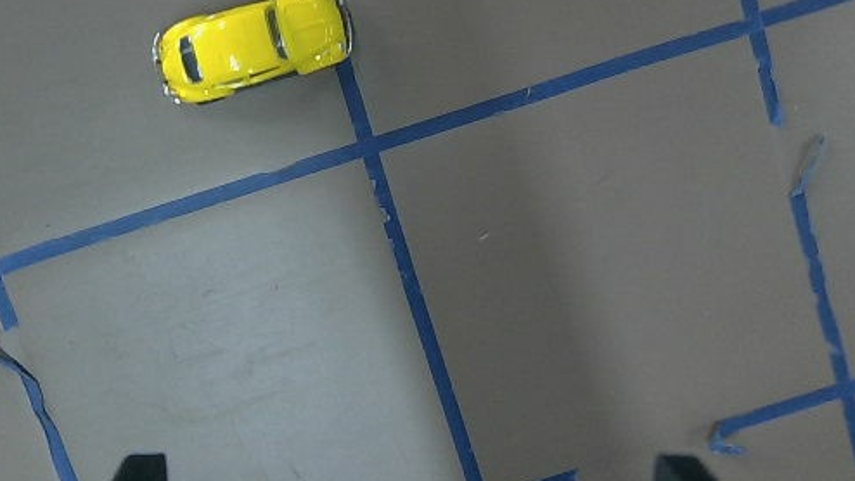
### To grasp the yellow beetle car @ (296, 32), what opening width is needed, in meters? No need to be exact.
0.04 m.

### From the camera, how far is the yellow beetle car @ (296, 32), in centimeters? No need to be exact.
44 cm.

